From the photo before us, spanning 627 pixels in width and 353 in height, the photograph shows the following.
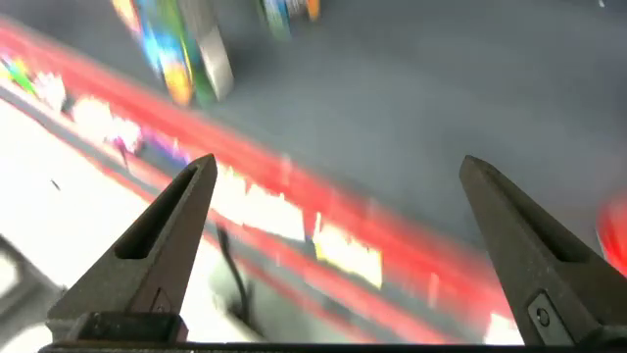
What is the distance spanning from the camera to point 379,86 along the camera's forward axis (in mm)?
253

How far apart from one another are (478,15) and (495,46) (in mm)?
42

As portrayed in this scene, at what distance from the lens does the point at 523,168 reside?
0.707 feet

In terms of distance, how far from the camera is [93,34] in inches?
12.60

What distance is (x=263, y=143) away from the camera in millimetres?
238

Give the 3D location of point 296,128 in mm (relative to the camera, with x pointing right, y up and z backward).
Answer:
(-12, 36, -238)

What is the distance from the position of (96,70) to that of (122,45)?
0.034 m

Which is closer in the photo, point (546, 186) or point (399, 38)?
point (546, 186)

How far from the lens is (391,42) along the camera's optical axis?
277 mm

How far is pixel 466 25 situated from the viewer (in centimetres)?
28.3

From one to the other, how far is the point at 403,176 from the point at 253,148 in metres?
0.110

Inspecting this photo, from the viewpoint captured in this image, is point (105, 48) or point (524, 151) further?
point (105, 48)

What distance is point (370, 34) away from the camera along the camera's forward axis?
283 mm

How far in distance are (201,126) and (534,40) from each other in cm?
28.9

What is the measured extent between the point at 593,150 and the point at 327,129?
18.4cm

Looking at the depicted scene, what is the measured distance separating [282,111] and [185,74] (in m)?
0.088

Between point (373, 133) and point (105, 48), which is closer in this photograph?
point (373, 133)

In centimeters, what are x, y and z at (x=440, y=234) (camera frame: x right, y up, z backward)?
(8.2, -3.7, -20.3)

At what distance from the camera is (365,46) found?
27.6cm

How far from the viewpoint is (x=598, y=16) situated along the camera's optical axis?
11.13 inches

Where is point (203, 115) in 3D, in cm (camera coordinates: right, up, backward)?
(-8.7, 5.0, -25.7)
